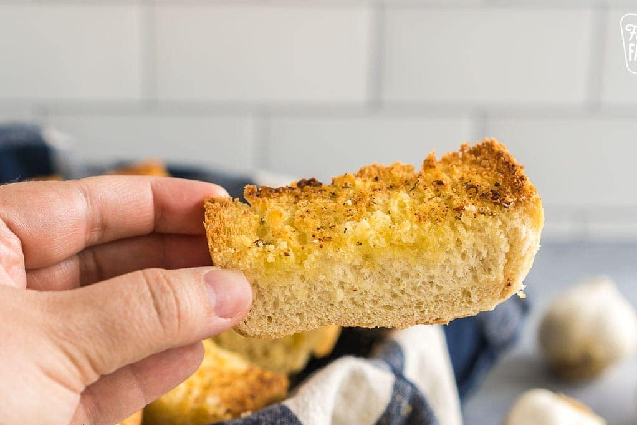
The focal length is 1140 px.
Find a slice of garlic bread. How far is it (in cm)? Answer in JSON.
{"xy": [381, 244], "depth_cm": 33.0}
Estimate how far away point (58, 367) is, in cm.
29.6
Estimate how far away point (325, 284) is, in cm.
33.1
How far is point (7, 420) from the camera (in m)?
0.291
